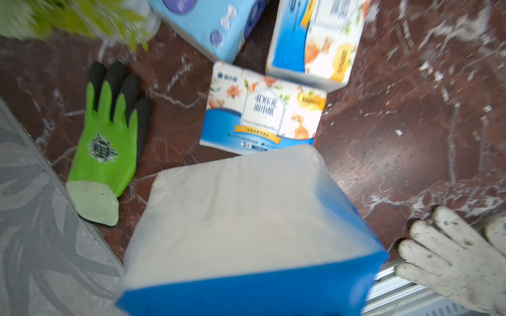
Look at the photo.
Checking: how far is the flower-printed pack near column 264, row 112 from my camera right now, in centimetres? Close to 20 cm.
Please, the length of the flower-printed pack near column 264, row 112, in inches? Estimated 5 in.
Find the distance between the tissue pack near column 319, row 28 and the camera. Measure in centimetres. It's about 18 cm away.
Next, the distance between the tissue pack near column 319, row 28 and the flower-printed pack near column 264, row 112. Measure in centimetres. That's roughly 10 cm.
